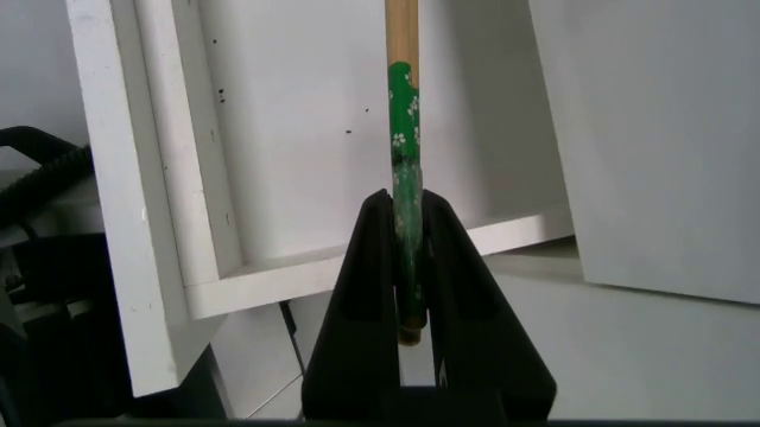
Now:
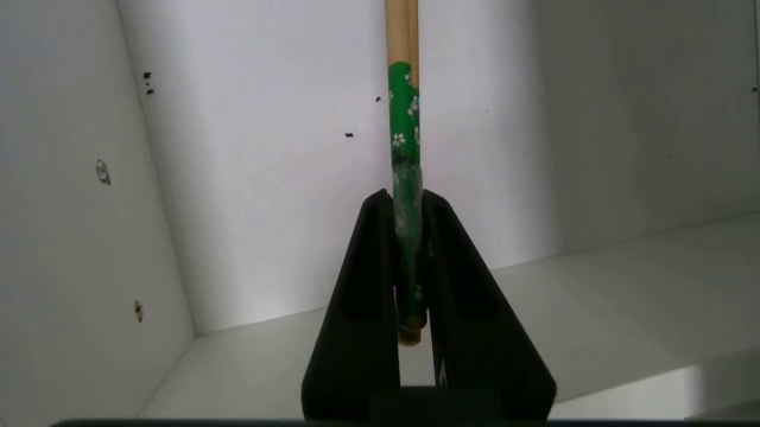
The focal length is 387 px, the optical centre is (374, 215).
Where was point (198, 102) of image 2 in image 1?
[252, 109]
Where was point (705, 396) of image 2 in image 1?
[541, 227]
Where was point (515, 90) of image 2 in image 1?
[452, 107]
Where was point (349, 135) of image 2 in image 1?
[348, 132]
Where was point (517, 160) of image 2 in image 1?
[455, 150]
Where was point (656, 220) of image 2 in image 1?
[549, 191]
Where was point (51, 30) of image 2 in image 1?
[196, 56]
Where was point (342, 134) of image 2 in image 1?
[345, 131]
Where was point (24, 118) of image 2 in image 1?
[197, 92]
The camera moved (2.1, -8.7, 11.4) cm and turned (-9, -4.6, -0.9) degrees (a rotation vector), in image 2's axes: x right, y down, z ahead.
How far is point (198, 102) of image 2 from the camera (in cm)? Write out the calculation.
Match in image 1: (252, 109)
Lens distortion: small
Without the rotation = (252, 109) rotated by (9, 4.6, 0.9) degrees = (282, 42)
Shift in x = 282 - 198 = 84 px
Pixels from centre = 282 - 374 = -92 px
Depth = (focal length * move right - pixels from centre * move ahead) / shift = (387 * 2.1 - (-92) * 11.4) / 84 = (812.7 - (-1048.8)) / 84 = 1861.5 / 84 = 22.2 cm
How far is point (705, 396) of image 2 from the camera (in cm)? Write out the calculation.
Match in image 1: (541, 227)
Lens distortion: too large to triangulate
Depth by eye ≈ 12.2 cm
